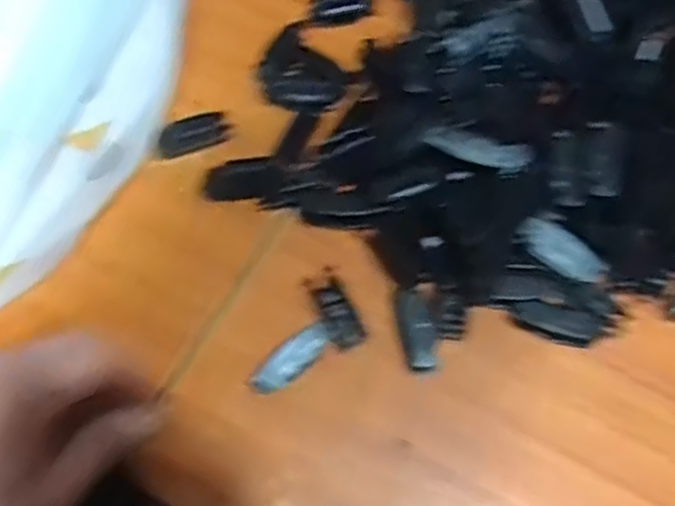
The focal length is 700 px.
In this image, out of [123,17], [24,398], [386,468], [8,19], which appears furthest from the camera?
[123,17]

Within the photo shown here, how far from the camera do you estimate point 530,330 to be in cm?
38.8

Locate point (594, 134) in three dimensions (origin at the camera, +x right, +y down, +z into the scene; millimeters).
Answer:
(151, -70, 411)

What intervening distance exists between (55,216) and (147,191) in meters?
0.06

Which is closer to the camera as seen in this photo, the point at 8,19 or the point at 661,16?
the point at 8,19

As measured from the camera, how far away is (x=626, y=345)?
0.39 meters

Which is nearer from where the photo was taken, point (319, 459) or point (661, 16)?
point (319, 459)

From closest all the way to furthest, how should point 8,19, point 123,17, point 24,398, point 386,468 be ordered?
1. point 24,398
2. point 386,468
3. point 8,19
4. point 123,17

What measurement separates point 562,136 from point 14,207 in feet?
1.06

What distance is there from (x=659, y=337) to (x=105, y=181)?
334 mm

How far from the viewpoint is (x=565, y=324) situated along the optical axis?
0.39 meters

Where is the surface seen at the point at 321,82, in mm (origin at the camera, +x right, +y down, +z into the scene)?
(-10, -110, 452)

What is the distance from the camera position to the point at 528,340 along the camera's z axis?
385 mm

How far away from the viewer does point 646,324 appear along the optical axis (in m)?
0.40

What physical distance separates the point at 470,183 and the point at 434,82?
7.0cm

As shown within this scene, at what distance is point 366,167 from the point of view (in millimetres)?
422

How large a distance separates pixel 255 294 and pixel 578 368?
7.17 inches

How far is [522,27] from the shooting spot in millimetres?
446

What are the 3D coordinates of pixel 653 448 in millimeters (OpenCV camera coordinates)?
(165, 102, 365)

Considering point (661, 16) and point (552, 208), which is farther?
point (661, 16)

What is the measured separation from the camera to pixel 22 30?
416mm

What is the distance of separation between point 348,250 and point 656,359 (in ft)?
0.59

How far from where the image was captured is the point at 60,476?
0.28 m
